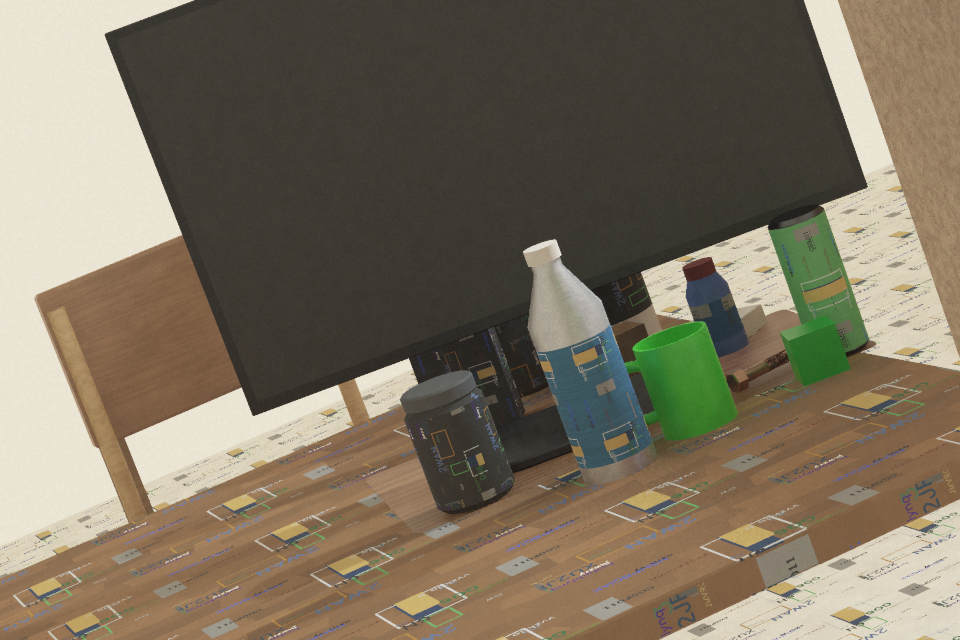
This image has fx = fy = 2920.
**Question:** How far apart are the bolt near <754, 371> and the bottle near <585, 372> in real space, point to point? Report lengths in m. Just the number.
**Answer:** 0.23

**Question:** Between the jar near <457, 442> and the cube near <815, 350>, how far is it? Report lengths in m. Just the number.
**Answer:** 0.32

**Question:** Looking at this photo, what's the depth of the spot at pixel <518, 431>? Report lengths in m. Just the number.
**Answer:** 2.73

